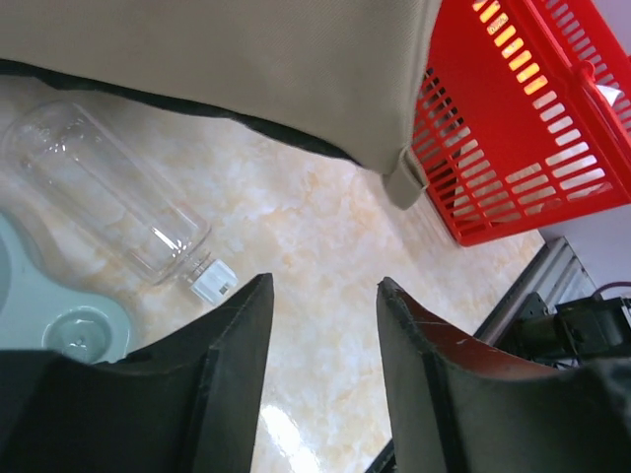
the point at x=116, y=107 depth (from camera) (centimeters):
36
nearer item, the point at x=68, y=330 vs the point at x=185, y=230:
point at x=68, y=330
depth to the point at x=198, y=160 (centimeters):
38
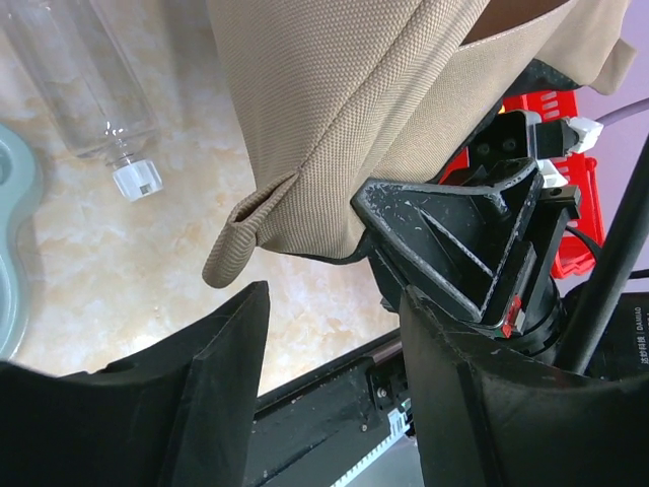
the point at x=503, y=116 depth (from camera) (centimeters):
25
nearer item, the point at x=153, y=63 vs the point at x=239, y=344:
point at x=239, y=344
depth to the point at x=215, y=370 (centimeters):
9
